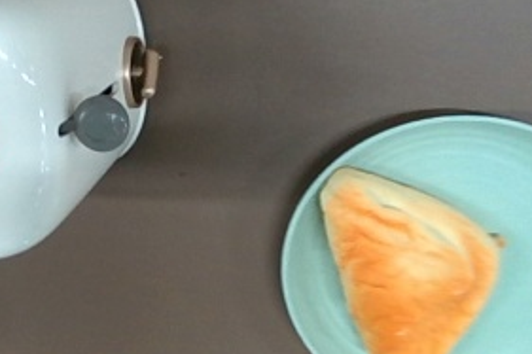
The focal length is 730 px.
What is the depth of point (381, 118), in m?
0.427
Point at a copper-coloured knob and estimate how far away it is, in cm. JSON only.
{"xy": [142, 69], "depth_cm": 40.4}
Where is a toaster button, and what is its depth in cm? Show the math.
Position in the image: (105, 122)
Opposite edges: (74, 110), (127, 135)
Span in the image = √((127 − 74)² + (135 − 110)²) = 59 px
Real span ≈ 2.5 cm
Depth = focal length × real span ÷ span in the image = 730 × 2.5 ÷ 59 = 30.9 cm
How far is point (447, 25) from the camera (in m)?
0.403
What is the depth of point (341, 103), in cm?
42.9
